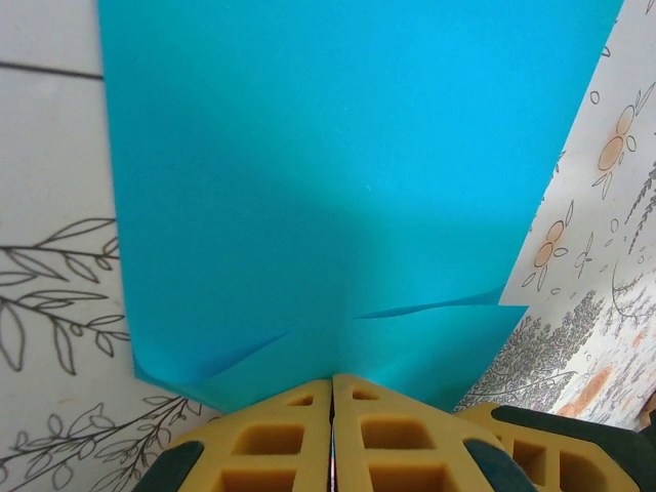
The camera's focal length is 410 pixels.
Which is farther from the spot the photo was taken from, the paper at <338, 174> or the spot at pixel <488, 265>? The spot at pixel <488, 265>.
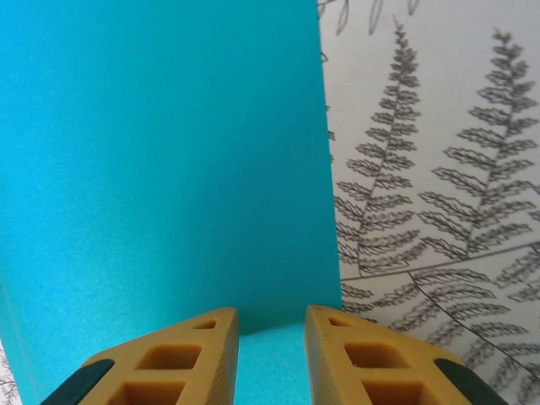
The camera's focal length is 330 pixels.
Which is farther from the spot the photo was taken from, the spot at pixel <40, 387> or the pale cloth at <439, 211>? The spot at pixel <40, 387>.
